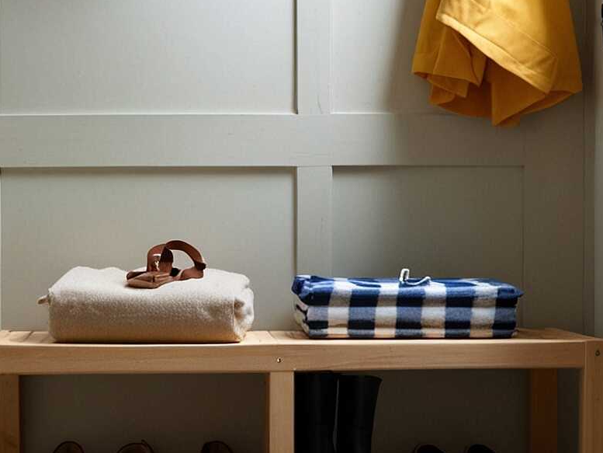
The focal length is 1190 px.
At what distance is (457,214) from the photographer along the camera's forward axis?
2324 millimetres

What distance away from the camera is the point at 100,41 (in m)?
2.27

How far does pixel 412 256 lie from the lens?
2.31 metres

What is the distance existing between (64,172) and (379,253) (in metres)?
0.62

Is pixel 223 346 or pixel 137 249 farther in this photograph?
pixel 137 249

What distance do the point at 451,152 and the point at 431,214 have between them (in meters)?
0.12

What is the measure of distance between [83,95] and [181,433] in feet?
2.19

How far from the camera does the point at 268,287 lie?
2277 millimetres

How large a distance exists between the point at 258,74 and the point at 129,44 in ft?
0.82

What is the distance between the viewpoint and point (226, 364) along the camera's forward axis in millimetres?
1896

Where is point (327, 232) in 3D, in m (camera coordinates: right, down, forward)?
(0.05, 0.01, 2.28)

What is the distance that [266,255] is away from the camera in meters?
2.28

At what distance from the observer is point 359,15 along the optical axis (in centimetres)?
232

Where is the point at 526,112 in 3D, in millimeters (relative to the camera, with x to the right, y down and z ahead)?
(428, -215, 2324)

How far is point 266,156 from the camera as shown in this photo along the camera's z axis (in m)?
2.27

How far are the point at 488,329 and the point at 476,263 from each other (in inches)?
13.1

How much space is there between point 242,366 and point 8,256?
0.60m

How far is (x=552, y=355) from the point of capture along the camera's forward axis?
1.97 meters

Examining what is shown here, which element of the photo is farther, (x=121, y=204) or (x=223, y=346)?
(x=121, y=204)

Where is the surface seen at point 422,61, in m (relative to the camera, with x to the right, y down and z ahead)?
(0.22, -0.30, 2.25)
